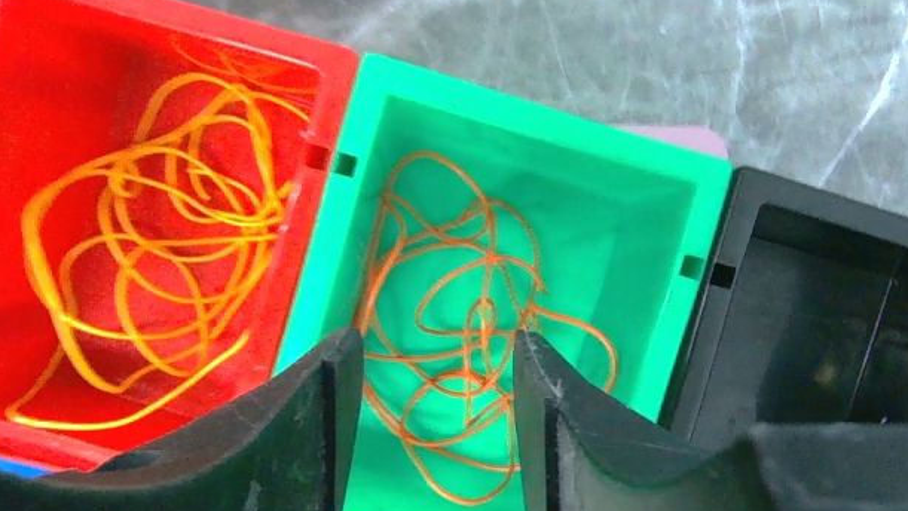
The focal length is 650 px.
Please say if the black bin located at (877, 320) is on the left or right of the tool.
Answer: Should be right.
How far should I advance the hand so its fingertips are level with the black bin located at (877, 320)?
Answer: Roughly 8 centimetres ahead of the tips.
